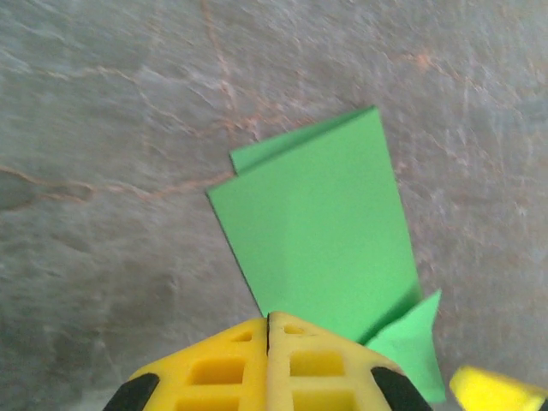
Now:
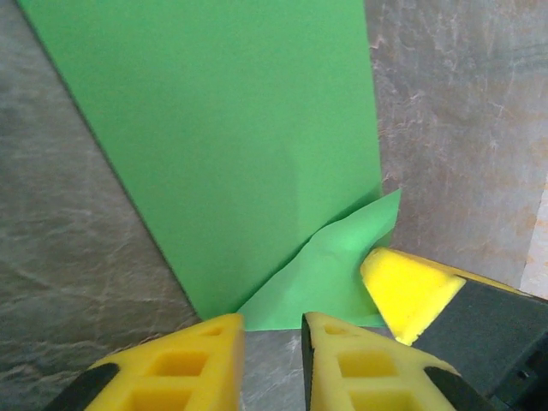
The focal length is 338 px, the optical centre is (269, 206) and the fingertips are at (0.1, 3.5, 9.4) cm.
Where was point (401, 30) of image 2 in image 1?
[416, 153]
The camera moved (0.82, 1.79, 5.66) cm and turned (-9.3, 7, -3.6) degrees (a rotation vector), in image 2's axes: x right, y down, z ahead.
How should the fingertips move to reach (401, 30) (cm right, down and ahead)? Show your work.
Match in image 1: (416, 153)
Lens distortion: small
Without the rotation = (416, 153) rotated by (9.3, -7, 3.6) degrees = (378, 107)
Disparity in y = 107 − 30 = 77 px
Pixels from centre = 107 − 206 = -99 px
Depth = (focal length × move down − pixels from centre × move ahead) ÷ disparity = (338 × 1.79 − (-99) × 5.66) ÷ 77 = (605.02 − (-560.34)) ÷ 77 = 1165.36 ÷ 77 = 15.1 cm
Right of the camera = (x − centre x) × depth ÷ focal length = (401 − 269) × 15.1 ÷ 338 = 5.9 cm
Down from the camera = (y − centre y) × depth ÷ focal length = (30 − 206) × 15.1 ÷ 338 = -7.9 cm
Offset = (right, down, depth) − fingertips = (5.9, -7.9, 15.1) − (0.1, 3.5, 9.4) = (5.8, -11.4, 5.7) cm
Between the fingers? no
